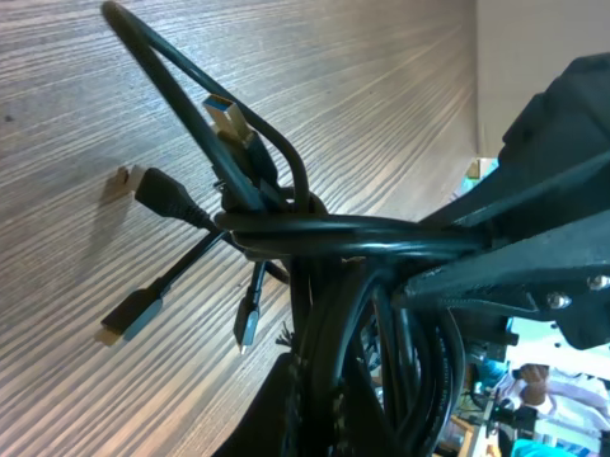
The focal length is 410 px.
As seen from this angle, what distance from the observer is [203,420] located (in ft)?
1.01

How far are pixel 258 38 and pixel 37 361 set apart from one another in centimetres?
24.9

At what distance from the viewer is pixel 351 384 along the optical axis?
7.7cm

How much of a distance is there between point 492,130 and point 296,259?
2.793 ft

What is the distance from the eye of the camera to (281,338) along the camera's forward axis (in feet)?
1.20

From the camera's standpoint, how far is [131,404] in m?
0.26

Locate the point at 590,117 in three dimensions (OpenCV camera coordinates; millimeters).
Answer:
(93, -36, 130)

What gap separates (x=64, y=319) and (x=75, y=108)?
108 millimetres

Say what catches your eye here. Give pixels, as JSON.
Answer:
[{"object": "strands", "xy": [332, 241]}]

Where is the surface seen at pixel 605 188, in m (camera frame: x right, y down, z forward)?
(0.097, -0.013, 0.129)

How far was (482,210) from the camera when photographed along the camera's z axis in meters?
0.13

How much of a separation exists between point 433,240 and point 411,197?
0.49 metres

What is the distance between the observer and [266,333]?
0.36 m

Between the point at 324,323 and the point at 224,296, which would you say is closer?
the point at 324,323

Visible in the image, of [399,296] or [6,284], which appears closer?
[399,296]

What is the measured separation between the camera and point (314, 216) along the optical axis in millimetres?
113

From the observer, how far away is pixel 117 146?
8.98 inches

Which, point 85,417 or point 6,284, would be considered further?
point 85,417
